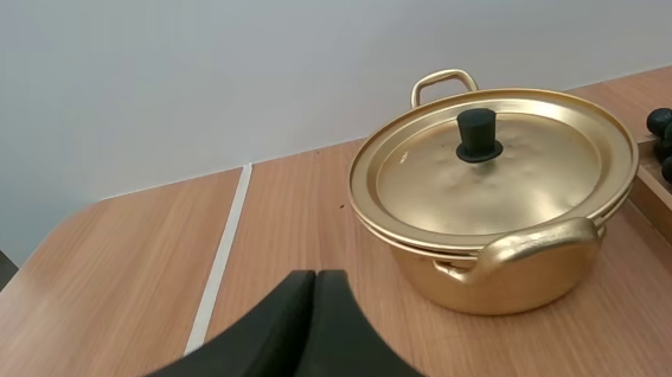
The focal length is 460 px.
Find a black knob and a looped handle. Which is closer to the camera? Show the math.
Black knob: pixel (477, 123), depth ≈ 26.1 cm
Looped handle: pixel (450, 74), depth ≈ 35.4 cm
Compare the depths: 26.1 < 35.4
Closer to the camera: black knob
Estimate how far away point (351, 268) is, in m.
0.335
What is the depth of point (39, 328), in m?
0.358
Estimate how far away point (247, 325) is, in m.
0.090
